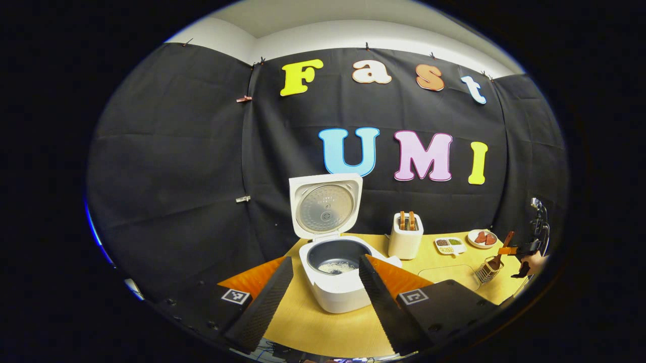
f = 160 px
The spot at (325, 106) vs the white rice cooker at (336, 287): how much deeper into the scene is the first in centimeters? Leave out the unit.
=> 53.3
Which is more close to camera, the spot at (460, 171) or the spot at (260, 133)?
=> spot at (460, 171)
Depth check: is the spot at (271, 238) in front of the spot at (335, 120) from the camera's point of view?
=> No
Give the depth of the spot at (380, 121) relative to the camera. Report lengths in centimeters. Leave out the unit.
=> 76.5
distance from camera to the spot at (401, 216) in centimeters? Leave out the unit.
=> 59.0
Measure how far the spot at (271, 238) and the white rice cooker at (336, 287) are from each other. Report lengths in centimeters. Leave out the unit.
=> 85.4
